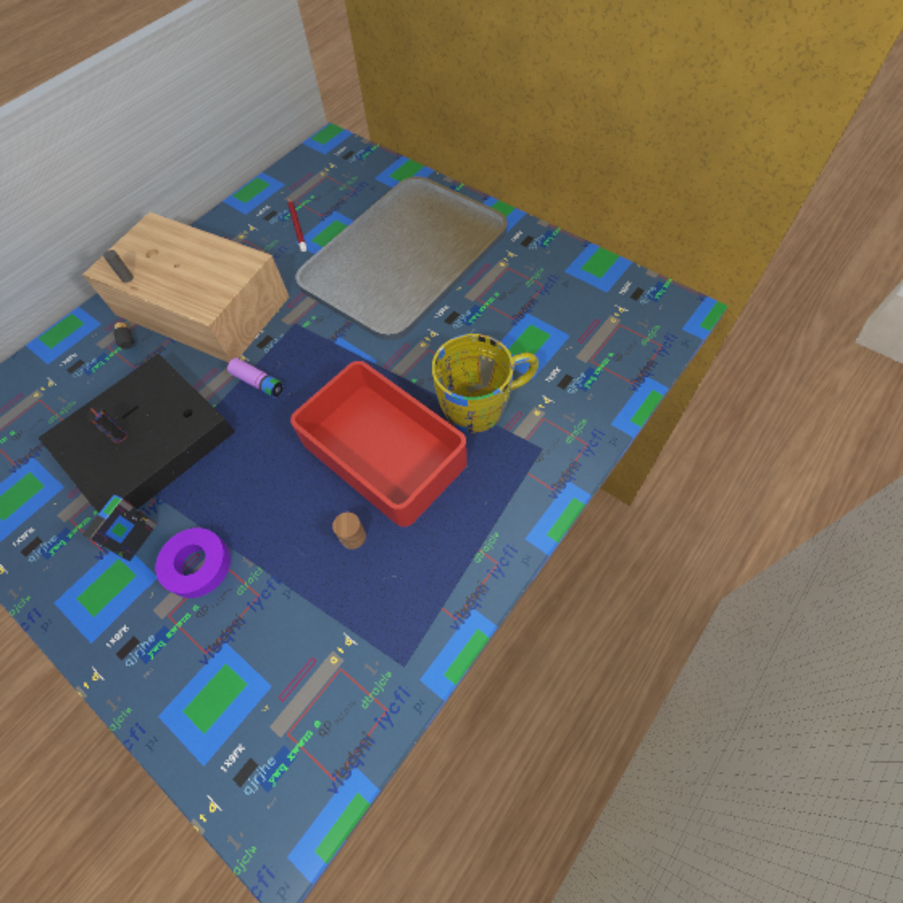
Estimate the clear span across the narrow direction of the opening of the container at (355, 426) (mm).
98
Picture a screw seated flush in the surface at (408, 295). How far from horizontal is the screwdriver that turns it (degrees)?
90
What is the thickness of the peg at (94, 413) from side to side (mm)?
17
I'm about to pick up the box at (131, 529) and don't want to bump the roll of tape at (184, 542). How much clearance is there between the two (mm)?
36
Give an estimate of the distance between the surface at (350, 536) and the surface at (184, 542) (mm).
174
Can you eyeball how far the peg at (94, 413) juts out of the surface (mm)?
45
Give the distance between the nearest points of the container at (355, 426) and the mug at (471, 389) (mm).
14
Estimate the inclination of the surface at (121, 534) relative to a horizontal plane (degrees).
90
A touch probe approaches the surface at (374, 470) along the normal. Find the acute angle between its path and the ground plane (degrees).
90
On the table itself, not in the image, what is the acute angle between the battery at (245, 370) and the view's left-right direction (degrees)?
32
